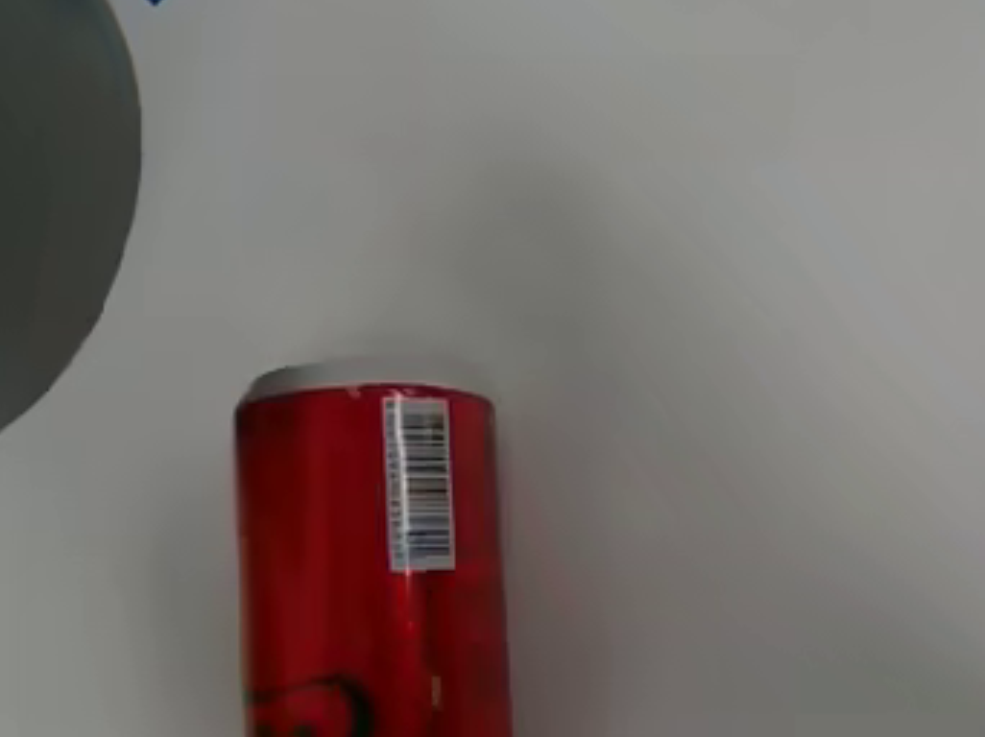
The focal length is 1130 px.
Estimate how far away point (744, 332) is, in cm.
23.8
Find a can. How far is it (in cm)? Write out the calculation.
Location: (378, 654)
Edge pixels: (244, 653), (509, 643)
Size in the image = √((509 − 244)² + (653 − 643)²) = 265 px
Real size ≈ 5.0 cm
Distance = focal length × real size / size in the image = 1130 × 5.0 / 265 = 21.3 cm
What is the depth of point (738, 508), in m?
0.236
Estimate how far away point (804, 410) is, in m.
0.234
